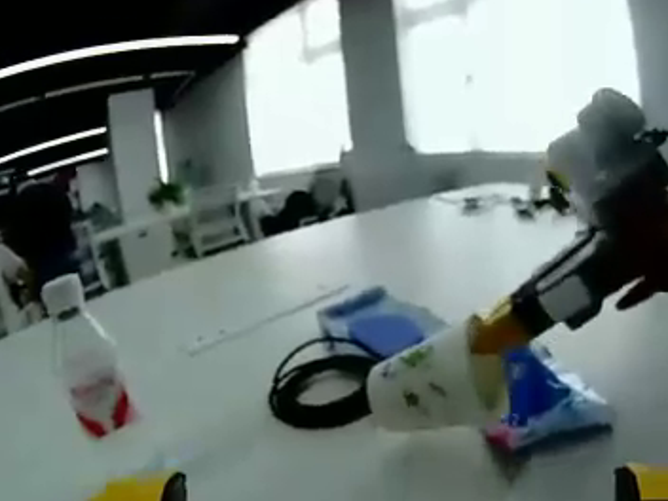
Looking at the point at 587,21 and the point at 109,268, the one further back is the point at 109,268.
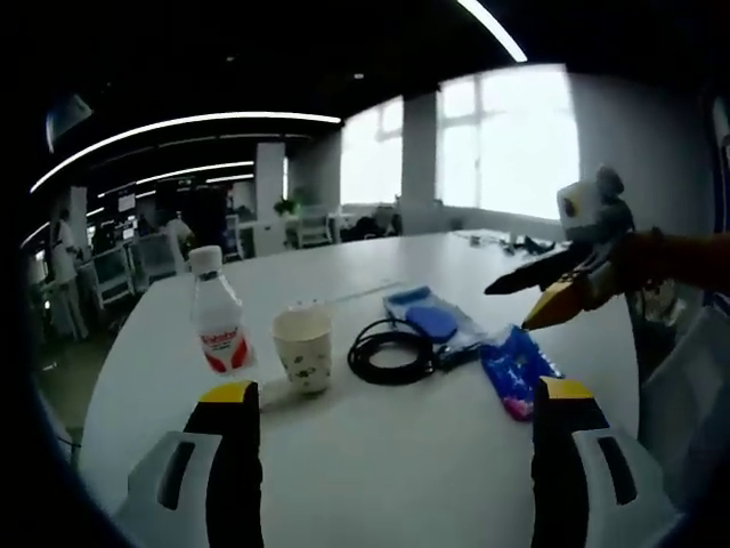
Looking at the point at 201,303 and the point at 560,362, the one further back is the point at 560,362.
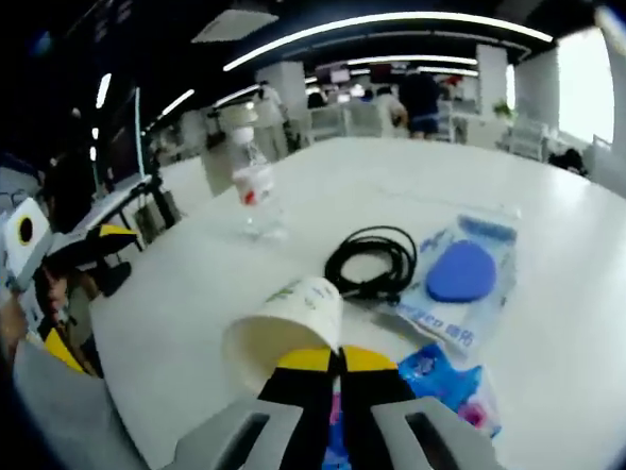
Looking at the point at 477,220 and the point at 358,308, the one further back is the point at 477,220.
